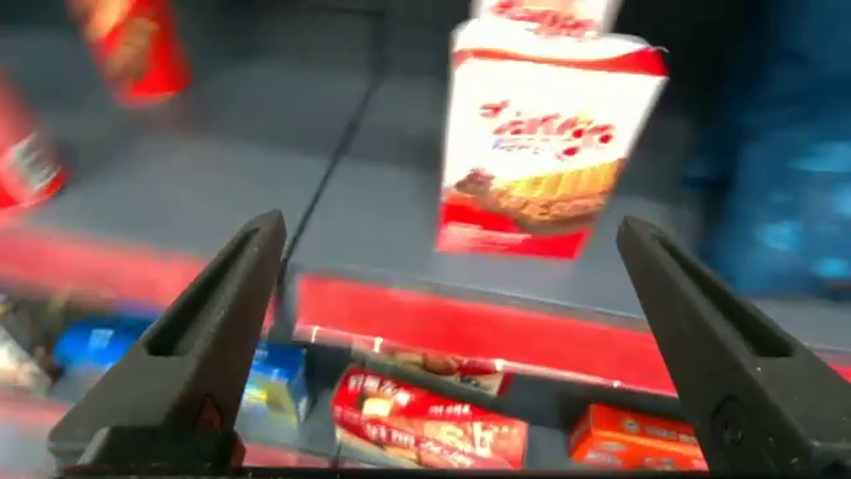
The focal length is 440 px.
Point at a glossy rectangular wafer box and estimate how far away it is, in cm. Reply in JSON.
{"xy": [553, 95], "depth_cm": 22.8}
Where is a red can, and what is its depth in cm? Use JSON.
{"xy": [128, 25], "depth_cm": 39.5}
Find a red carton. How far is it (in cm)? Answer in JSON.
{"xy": [400, 421], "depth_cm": 53.0}
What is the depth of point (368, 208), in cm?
34.5
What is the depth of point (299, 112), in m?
0.435
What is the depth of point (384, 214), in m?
0.341
